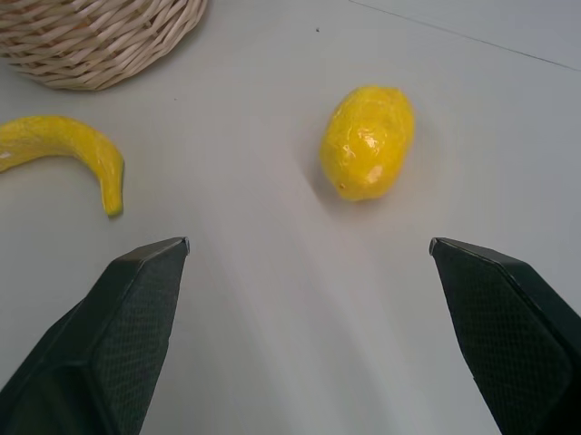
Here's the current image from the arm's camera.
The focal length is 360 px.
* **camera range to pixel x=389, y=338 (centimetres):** 19
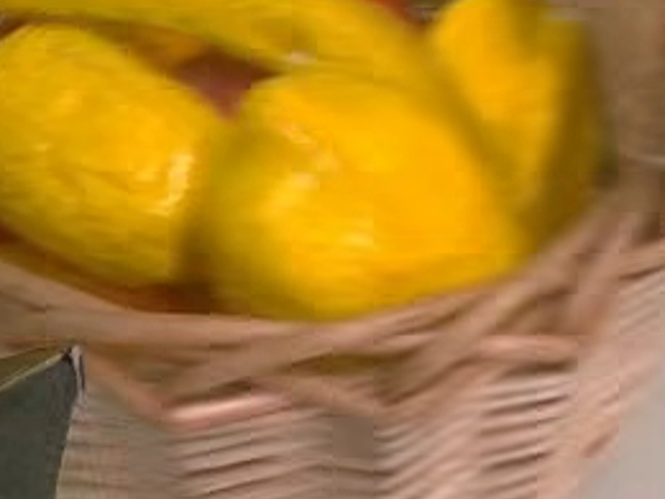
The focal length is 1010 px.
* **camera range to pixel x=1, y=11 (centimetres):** 24
